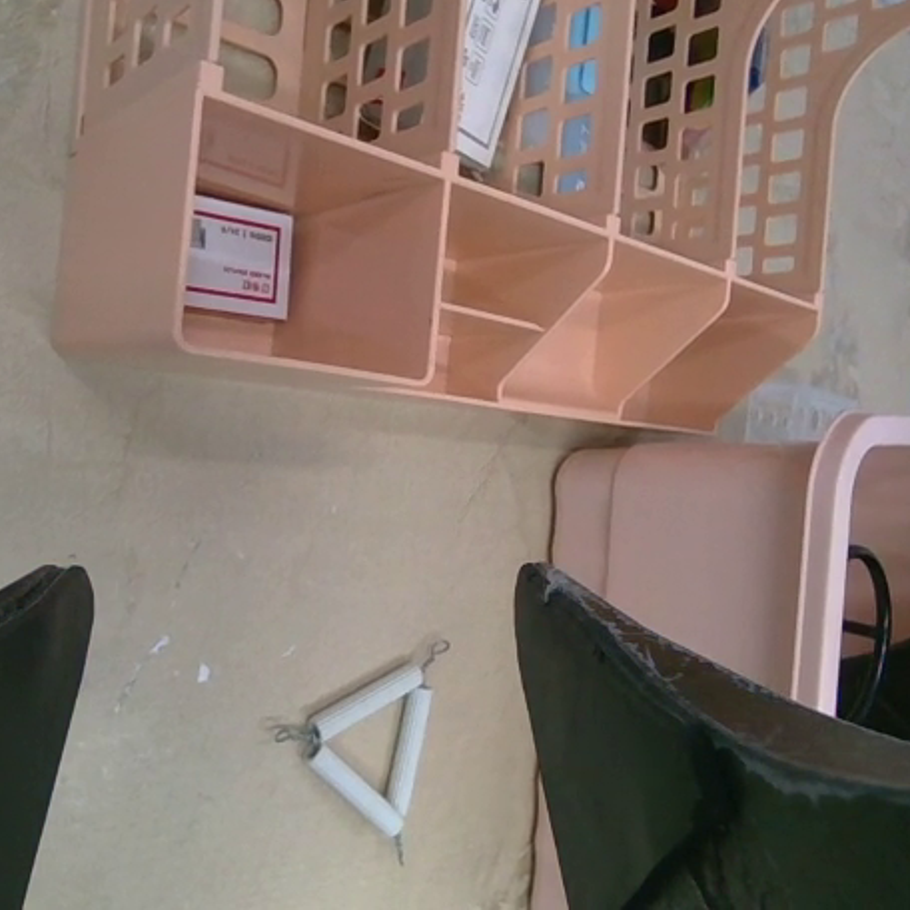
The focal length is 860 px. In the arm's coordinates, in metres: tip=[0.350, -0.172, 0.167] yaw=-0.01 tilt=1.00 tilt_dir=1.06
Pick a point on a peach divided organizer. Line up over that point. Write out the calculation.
Peach divided organizer: at (581, 282)
Spot straight below the gripper: (23, 515)
Gap right in the picture ≈ 0.168 m
Gap up in the picture ≈ 0.081 m
Picture right, in the arm's axes = (cos(yaw), sin(yaw)) = (cos(-0.01), sin(-0.01)) = (1.000, -0.010)
Picture up, in the arm's axes = (-sin(yaw), cos(yaw)) = (0.010, 1.000)
Move = gap right * picture right + gap up * picture up = 0.168 * (1.000, -0.010) + 0.081 * (0.010, 1.000) = (0.169, 0.079) m
Target = tip + move = (0.350, -0.172) + (0.169, 0.079) = (0.519, -0.093) m
Distance to move = sqrt(0.169^2 + 0.079^2) = 0.187 m
Lined up before the move (within 0.02 m)? 0.187 >= 0.02, so no
